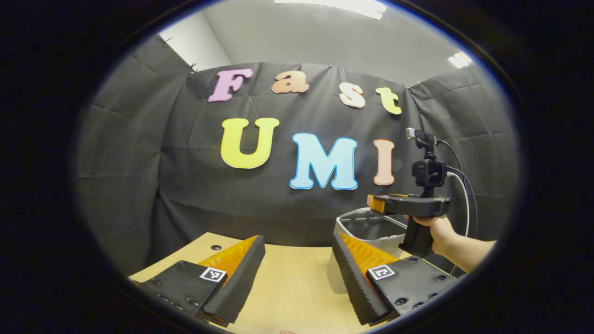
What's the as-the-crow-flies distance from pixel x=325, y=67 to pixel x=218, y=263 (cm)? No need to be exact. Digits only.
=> 138
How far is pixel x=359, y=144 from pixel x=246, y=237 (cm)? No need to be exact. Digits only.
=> 99
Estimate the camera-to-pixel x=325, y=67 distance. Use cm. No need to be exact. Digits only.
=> 93
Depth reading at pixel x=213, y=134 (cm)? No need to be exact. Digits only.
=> 82
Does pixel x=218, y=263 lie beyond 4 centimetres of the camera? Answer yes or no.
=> Yes.
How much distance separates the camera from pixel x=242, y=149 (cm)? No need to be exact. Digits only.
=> 83
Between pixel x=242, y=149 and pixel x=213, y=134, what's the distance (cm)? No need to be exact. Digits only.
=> 24
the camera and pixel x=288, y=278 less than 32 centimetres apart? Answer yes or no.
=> No.
